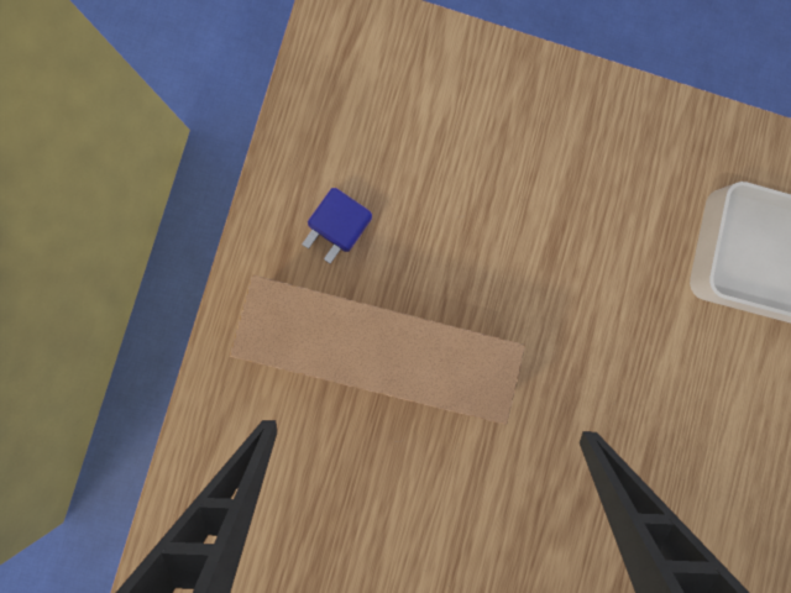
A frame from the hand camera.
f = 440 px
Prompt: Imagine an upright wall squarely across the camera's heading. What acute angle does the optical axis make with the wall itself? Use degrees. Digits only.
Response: 5

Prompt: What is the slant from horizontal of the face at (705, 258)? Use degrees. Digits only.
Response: 90

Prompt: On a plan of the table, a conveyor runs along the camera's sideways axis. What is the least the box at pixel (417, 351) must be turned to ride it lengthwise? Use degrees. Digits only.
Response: 14

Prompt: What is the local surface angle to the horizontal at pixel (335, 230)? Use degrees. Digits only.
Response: 1

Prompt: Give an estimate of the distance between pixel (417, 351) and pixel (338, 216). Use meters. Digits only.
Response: 0.129

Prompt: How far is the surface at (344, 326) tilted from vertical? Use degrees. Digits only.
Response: 90

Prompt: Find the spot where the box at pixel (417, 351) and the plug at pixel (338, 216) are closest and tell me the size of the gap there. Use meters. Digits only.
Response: 0.026

